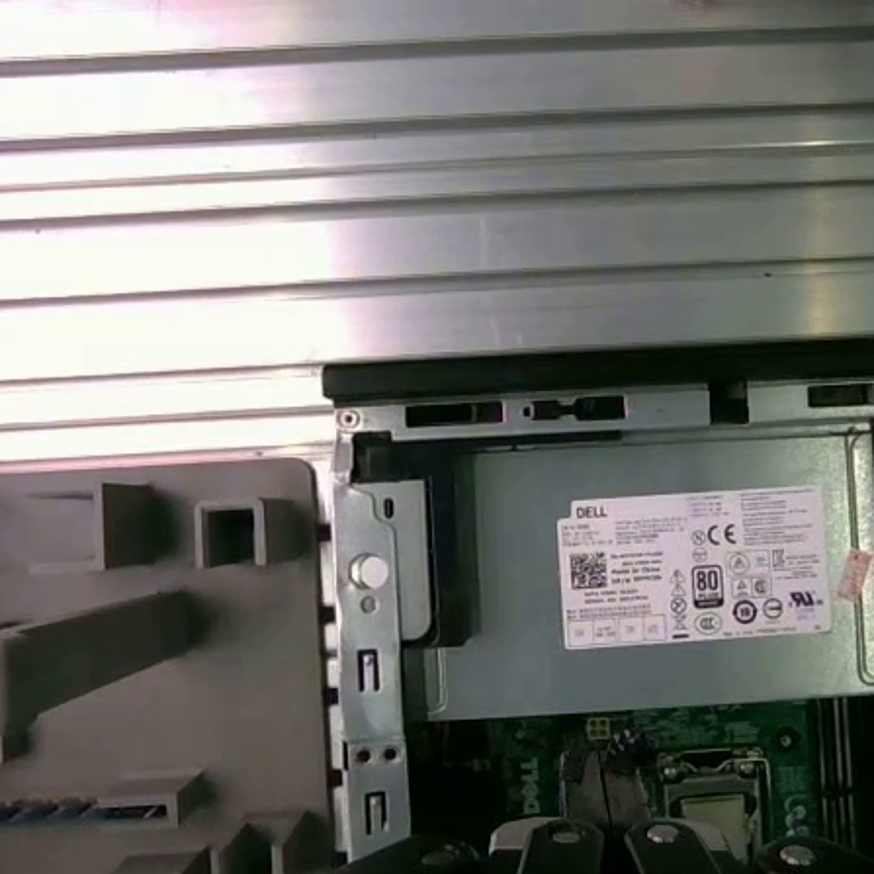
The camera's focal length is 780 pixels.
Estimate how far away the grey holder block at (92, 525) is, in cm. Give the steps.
Real size ≈ 3.6 cm
Edges: (92, 487), (92, 571)
Apparent size = 571 − 487 = 84 px
Depth = focal length × real size ÷ apparent size = 780 × 3.6 ÷ 84 = 33.4 cm
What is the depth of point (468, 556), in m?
0.220
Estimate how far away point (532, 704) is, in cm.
22.1
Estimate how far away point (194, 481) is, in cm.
37.0
